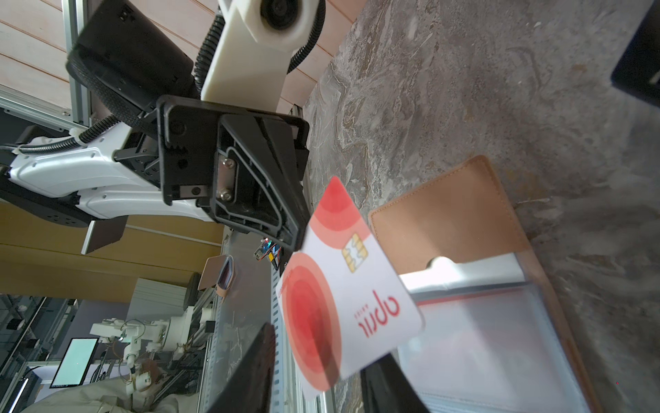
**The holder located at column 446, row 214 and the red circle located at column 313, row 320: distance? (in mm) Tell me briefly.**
roughly 126 millimeters

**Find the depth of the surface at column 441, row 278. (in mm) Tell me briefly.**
Close to 165 millimeters.

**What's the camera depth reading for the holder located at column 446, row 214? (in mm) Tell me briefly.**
It's roughly 169 millimeters from the lens.

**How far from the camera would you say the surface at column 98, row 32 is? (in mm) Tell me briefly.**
146 millimeters.

